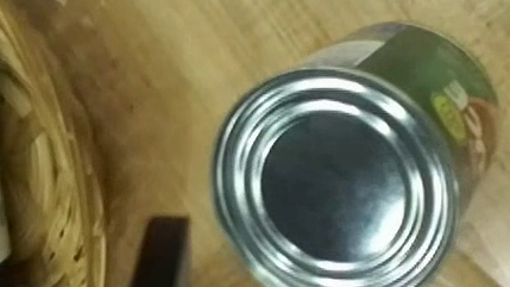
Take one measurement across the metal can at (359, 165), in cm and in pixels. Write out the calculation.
Physical span ≈ 6.3 cm
Opposite edges: (234, 107), (461, 212)
Apparent span = √((461 − 234)² + (212 − 107)²) = 250 px
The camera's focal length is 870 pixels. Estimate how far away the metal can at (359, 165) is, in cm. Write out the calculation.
Depth = focal length × physical span ÷ apparent span = 870 × 6.3 ÷ 250 = 21.9 cm
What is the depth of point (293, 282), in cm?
22.7
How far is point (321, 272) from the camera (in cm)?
22.2
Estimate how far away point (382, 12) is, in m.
0.280
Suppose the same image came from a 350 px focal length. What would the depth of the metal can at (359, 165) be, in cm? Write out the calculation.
Depth = focal length × physical span ÷ apparent span = 350 × 6.3 ÷ 250 = 8.8 cm
